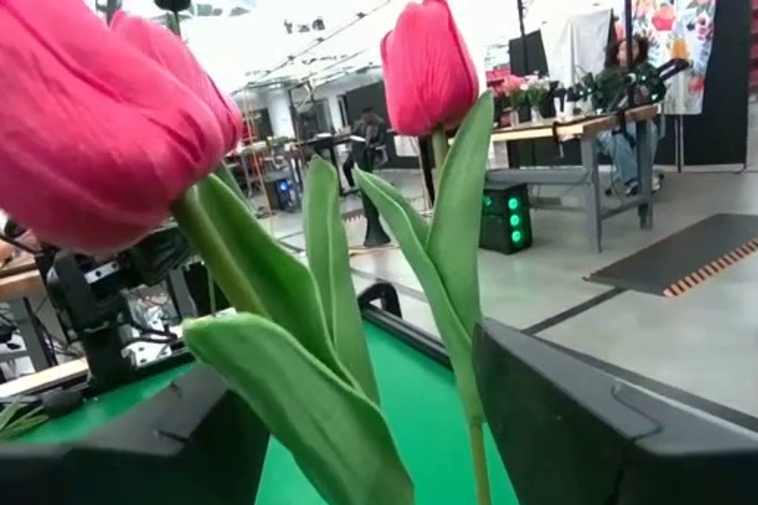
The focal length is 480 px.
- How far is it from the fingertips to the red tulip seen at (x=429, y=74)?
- 9.6 cm
